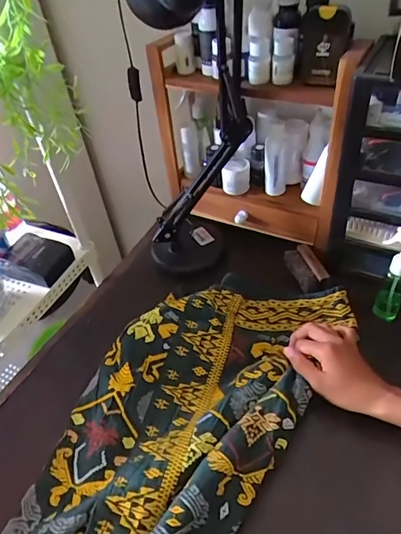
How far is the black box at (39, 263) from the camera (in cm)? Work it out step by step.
Edge pixels: (18, 240), (65, 270)
True size across the line of sight ≈ 9.4 cm
Size in the image = √((65 − 18)² + (270 − 240)²) = 56 px
Focal length ≈ 410 px
Distance = focal length × true size ÷ size in the image = 410 × 9.4 ÷ 56 = 68.8 cm
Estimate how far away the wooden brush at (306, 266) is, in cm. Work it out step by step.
Edge pixels: (297, 245), (324, 289)
True size across the line of sight ≈ 8.8 cm
Size in the image = √((324 − 297)² + (289 − 245)²) = 52 px
Distance = focal length × true size ÷ size in the image = 410 × 8.8 ÷ 52 = 69.4 cm
